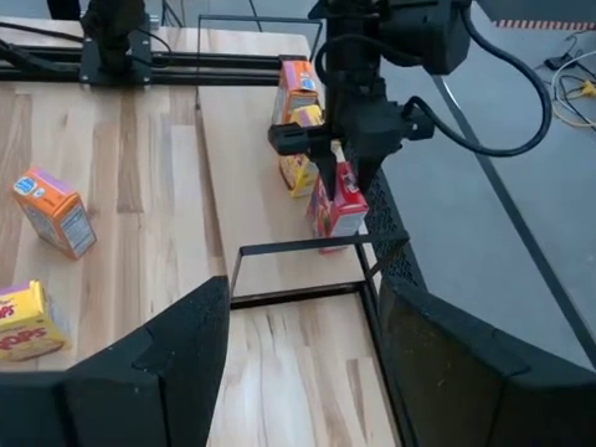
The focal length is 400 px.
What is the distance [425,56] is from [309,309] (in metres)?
0.369

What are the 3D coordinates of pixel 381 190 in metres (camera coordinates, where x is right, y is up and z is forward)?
(0.223, 0.088, 1.107)

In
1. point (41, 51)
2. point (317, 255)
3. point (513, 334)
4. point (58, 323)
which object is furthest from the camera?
point (513, 334)

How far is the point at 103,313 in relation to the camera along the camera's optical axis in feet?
1.701

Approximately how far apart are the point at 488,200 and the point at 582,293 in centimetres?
55.5

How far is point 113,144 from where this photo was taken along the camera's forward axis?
66.3 cm

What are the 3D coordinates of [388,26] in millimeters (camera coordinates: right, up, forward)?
(81, 179, 375)

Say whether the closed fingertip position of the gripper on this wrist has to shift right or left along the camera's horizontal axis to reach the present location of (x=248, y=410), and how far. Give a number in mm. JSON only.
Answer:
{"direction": "left", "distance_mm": 65}

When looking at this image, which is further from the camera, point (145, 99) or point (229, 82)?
point (229, 82)

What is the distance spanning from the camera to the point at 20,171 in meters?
0.596

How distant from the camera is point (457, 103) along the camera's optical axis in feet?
7.721

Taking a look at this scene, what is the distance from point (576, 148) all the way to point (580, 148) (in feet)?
0.081

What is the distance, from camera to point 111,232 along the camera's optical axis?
0.580 m

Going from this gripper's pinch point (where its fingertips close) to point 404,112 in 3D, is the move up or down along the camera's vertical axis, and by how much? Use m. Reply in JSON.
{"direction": "up", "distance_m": 0.136}

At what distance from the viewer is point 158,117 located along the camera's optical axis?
716 mm

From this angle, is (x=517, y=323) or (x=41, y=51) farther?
(x=517, y=323)

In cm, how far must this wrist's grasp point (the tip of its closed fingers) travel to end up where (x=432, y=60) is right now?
33.0

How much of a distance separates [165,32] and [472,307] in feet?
4.872

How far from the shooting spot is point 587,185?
222.9cm

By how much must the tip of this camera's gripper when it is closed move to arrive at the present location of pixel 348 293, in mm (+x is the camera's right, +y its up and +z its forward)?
(73, -88, 513)

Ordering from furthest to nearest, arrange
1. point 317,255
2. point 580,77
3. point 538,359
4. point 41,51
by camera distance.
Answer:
1. point 580,77
2. point 41,51
3. point 317,255
4. point 538,359

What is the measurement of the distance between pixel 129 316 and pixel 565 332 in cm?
179.5

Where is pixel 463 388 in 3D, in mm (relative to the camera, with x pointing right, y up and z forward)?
(27, -27, 68)

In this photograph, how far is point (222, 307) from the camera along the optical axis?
8.9cm

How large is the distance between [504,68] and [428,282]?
1.730m

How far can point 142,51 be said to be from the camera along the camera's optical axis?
73.9 cm
